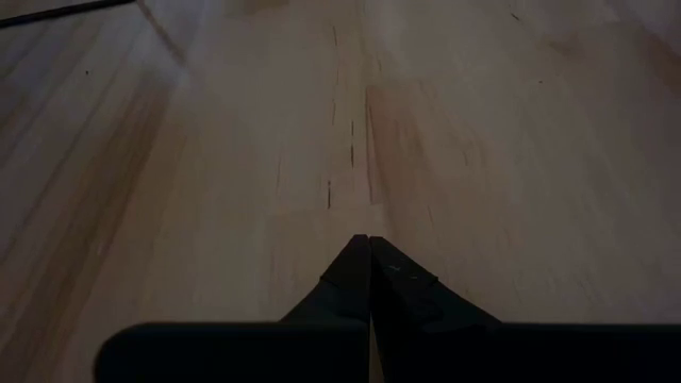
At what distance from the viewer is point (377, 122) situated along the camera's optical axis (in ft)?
0.520

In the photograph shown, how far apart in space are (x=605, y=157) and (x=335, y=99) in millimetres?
117

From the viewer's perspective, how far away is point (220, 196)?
5.81 inches

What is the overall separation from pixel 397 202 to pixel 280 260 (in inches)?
1.91

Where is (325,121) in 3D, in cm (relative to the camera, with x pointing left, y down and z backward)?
(0.9, -3.5, -16.4)

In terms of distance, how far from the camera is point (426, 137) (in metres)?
0.148

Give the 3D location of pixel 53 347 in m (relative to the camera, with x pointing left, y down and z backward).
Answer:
(0.101, 0.053, -0.119)

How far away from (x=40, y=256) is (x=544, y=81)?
234mm

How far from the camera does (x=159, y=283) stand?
127 millimetres

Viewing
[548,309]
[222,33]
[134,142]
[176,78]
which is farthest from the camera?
[222,33]

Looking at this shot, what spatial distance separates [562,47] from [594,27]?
2.4 centimetres

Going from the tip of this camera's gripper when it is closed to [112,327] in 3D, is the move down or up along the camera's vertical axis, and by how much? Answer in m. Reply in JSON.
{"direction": "down", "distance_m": 0.028}

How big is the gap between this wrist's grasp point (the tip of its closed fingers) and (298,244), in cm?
3.3

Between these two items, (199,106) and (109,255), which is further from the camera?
(199,106)

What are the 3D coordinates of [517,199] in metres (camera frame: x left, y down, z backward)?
(-0.063, 0.002, -0.124)

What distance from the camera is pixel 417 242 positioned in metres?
0.121

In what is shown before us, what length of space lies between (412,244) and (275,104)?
0.104m

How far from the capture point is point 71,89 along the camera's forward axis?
220 millimetres

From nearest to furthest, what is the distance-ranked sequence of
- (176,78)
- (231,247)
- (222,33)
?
(231,247)
(176,78)
(222,33)

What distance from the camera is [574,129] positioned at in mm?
138

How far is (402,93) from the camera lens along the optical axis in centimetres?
16.8

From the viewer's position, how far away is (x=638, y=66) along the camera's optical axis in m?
0.153

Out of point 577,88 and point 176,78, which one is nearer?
point 577,88

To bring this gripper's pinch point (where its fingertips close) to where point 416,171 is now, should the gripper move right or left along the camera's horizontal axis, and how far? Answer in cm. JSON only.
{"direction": "right", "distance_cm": 1.9}

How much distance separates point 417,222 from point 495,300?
0.117 feet

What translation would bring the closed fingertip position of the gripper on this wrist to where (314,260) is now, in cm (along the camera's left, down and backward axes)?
(2.0, 0.4, -1.4)

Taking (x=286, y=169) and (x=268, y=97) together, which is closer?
(x=286, y=169)
